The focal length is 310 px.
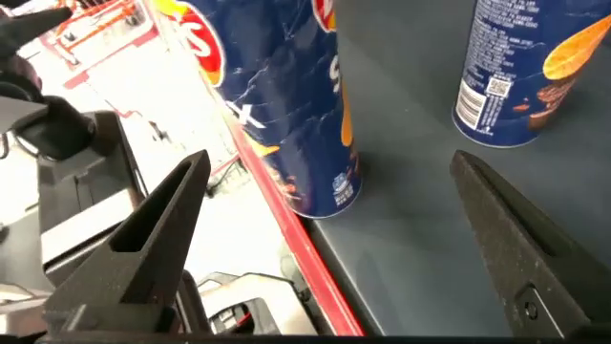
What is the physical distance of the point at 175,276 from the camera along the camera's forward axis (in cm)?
9.2

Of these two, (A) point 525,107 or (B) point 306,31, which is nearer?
(B) point 306,31

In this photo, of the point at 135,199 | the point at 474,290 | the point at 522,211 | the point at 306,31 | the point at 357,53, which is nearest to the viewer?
the point at 522,211

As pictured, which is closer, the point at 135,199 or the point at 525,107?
the point at 525,107

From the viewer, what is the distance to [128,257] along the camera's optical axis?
0.076 metres

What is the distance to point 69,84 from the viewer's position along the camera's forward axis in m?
0.841

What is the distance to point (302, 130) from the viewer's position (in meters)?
0.152

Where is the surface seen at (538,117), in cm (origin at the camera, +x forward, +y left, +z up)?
(20.6, -15.6, 3.7)

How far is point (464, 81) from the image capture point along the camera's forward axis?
0.218 meters

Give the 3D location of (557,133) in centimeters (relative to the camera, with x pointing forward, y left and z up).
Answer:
(21.9, -17.8, 2.8)

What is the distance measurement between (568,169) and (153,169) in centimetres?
155.1

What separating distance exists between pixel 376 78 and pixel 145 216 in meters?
0.248

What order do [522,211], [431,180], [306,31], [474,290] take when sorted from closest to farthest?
1. [522,211]
2. [306,31]
3. [474,290]
4. [431,180]

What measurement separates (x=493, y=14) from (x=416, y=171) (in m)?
0.108

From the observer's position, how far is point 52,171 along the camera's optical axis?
1.633ft

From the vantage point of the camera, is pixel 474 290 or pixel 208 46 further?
pixel 474 290

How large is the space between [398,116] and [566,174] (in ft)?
0.393

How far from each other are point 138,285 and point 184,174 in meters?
0.044

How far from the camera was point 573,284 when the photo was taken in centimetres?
7.0

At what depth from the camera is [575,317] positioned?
0.065 metres

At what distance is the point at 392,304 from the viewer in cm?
18.9

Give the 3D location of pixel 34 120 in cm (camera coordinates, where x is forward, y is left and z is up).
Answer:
(45.2, 39.3, 7.5)

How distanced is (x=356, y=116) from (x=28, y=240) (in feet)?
6.379
